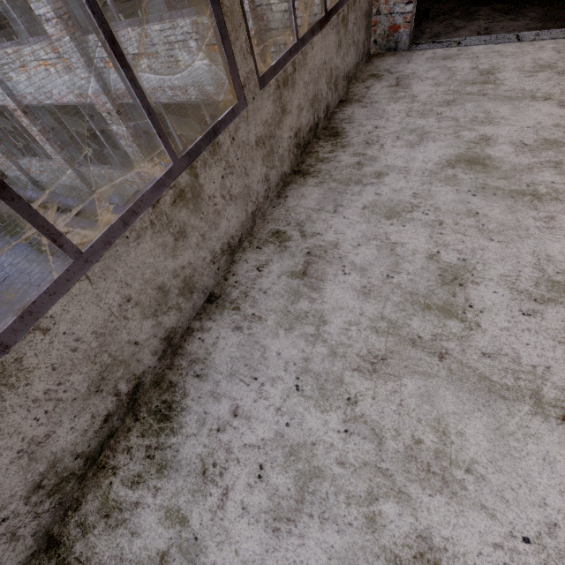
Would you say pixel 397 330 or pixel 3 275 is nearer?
pixel 397 330

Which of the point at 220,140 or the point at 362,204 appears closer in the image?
the point at 220,140

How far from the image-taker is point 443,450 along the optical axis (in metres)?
1.29

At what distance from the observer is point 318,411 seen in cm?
148

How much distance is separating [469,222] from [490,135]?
3.84ft

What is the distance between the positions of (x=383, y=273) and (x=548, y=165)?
1.65 meters

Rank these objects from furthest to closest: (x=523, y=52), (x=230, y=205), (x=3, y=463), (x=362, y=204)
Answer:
(x=523, y=52), (x=362, y=204), (x=230, y=205), (x=3, y=463)

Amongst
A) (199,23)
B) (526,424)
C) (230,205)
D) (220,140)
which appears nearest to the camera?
(526,424)

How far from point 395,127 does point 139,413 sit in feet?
11.0

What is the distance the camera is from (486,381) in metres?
1.42

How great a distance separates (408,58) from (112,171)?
9.73 meters

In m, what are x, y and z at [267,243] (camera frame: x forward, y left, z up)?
(2.29, 0.13, 0.32)

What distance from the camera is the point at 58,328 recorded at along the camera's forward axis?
1.21 m

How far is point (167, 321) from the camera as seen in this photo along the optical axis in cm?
178

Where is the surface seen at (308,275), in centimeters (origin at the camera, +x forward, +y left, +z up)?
(202, -19, 5)

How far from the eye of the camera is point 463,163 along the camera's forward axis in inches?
94.5

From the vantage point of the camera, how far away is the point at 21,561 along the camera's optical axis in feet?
4.30

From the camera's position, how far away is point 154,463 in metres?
1.49

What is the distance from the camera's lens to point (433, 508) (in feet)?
3.87

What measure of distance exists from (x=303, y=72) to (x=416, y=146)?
49.0 inches

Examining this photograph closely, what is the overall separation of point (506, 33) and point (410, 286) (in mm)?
4333

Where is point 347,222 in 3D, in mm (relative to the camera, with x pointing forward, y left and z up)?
(2260, -519, 484)

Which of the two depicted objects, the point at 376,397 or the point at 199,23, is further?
the point at 199,23
